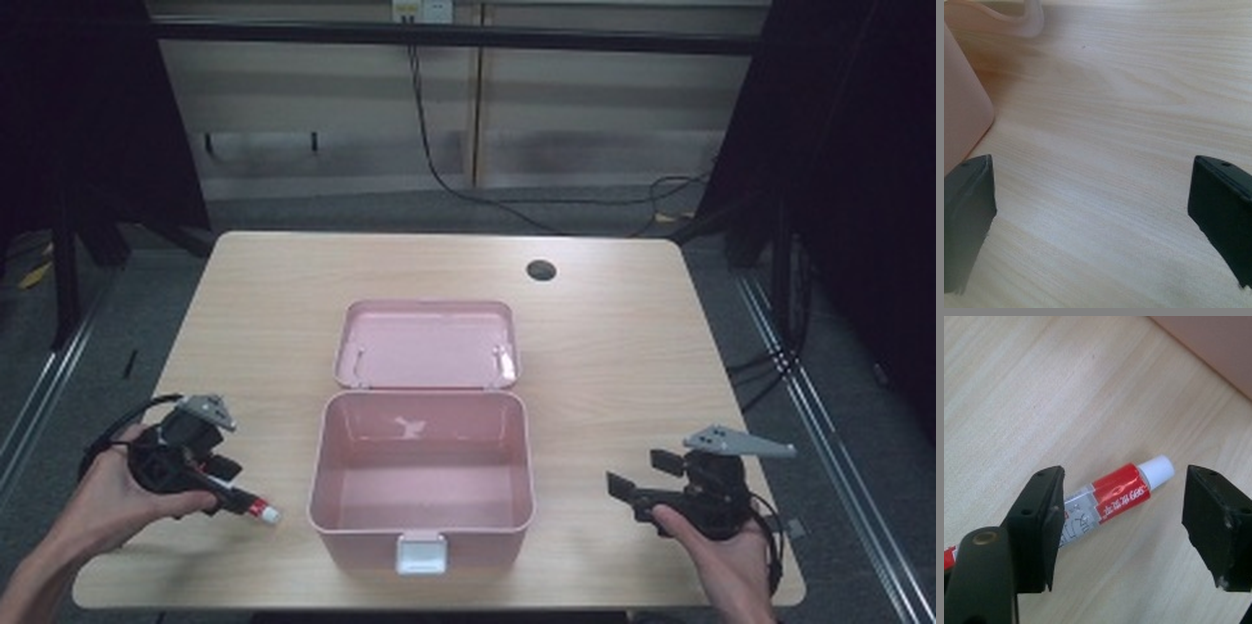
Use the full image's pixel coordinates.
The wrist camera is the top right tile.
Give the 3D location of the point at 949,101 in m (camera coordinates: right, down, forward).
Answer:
(-0.102, -0.036, 0.182)

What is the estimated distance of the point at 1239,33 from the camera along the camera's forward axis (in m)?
0.237

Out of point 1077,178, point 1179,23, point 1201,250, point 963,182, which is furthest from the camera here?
point 1179,23

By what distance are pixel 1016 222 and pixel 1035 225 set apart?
0.045ft

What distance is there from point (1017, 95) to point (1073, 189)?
11.1cm

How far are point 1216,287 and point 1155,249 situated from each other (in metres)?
0.033

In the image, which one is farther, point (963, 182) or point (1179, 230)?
point (1179, 230)

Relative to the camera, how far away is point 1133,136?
0.200 meters

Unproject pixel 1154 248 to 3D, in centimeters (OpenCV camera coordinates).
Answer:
(3.0, 5.2, 15.8)

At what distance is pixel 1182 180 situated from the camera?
177 millimetres

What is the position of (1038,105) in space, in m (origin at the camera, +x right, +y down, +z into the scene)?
(-0.051, -0.041, 0.232)

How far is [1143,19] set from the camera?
26.9 cm

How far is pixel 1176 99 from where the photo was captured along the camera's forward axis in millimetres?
212

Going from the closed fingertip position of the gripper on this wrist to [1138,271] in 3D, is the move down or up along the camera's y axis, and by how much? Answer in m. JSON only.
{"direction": "down", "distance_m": 0.057}

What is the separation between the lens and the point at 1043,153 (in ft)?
0.673

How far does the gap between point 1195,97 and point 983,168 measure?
169mm

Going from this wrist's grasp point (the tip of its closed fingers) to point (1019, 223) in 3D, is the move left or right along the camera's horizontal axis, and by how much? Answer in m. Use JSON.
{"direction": "left", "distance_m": 0.048}

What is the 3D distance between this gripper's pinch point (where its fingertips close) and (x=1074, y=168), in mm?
82

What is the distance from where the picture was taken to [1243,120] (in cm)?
19.3

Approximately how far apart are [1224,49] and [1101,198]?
0.156 m

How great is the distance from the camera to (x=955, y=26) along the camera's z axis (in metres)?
0.317

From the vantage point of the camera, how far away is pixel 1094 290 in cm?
15.0

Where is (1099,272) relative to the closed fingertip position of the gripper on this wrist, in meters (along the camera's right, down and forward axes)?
(0.004, 0.059, 0.042)

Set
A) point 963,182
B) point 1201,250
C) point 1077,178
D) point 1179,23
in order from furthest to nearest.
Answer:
point 1179,23
point 1077,178
point 1201,250
point 963,182

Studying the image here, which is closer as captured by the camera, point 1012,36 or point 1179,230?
point 1179,230

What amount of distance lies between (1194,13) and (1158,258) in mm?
219

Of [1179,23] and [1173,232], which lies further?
[1179,23]
